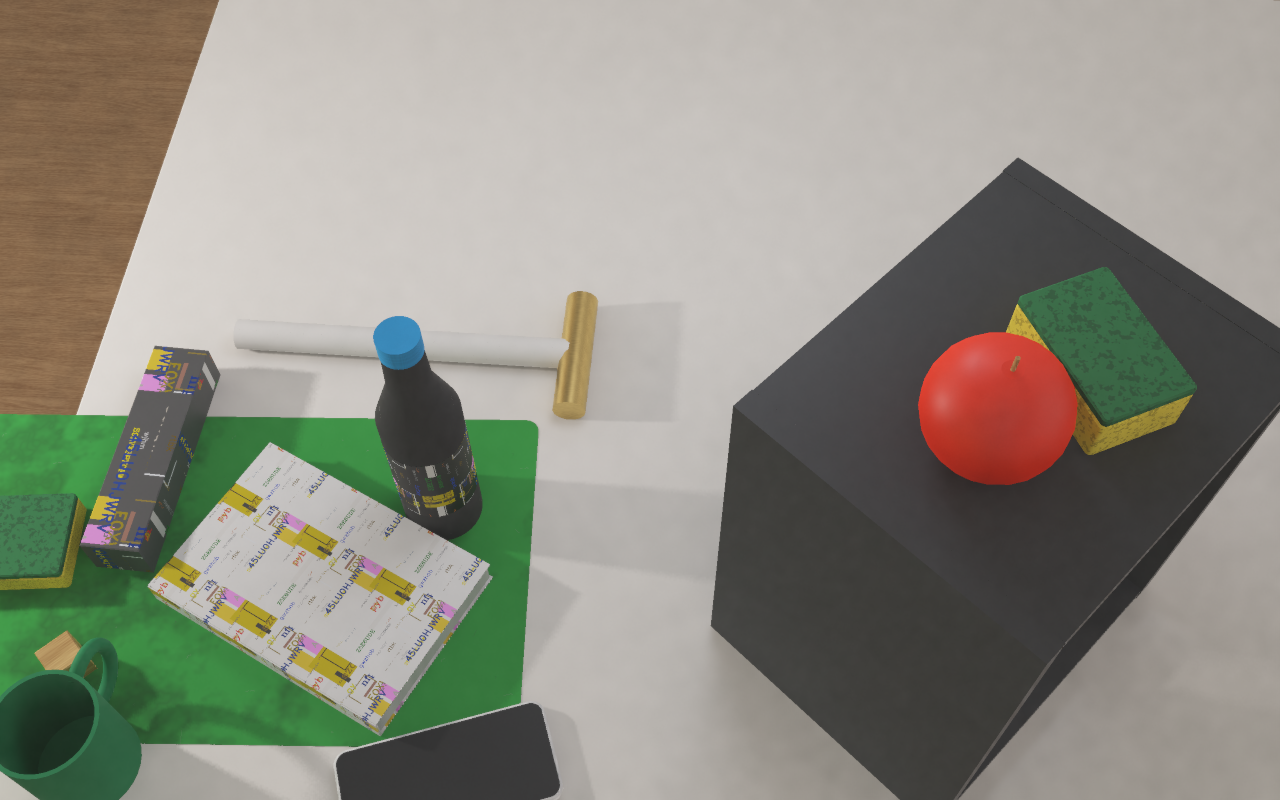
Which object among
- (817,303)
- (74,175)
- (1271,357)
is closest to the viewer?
(1271,357)

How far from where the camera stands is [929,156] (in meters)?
1.23

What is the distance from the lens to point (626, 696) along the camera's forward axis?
3.135 feet

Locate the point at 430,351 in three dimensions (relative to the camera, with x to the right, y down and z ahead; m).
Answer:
(-0.171, -0.040, 1.092)

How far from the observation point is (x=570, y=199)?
47.41 inches

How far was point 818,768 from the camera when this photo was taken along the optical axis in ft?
3.04

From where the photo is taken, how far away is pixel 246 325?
110.0cm

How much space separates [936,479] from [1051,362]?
87 mm

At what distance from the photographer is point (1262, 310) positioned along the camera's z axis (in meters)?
1.13

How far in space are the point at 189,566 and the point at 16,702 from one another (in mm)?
152

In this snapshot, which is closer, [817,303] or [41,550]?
[41,550]

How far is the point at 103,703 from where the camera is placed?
0.88m

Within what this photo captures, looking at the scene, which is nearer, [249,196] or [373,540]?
[373,540]

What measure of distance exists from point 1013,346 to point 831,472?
0.374ft

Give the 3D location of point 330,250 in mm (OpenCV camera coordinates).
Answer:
(-272, -132, 1174)

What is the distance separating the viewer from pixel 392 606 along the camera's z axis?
3.177 feet

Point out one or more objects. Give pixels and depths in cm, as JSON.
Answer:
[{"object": "sponge", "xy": [1106, 358], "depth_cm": 69.8}, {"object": "bottle", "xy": [424, 435], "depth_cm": 89.9}]

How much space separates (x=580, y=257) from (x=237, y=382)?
308 millimetres
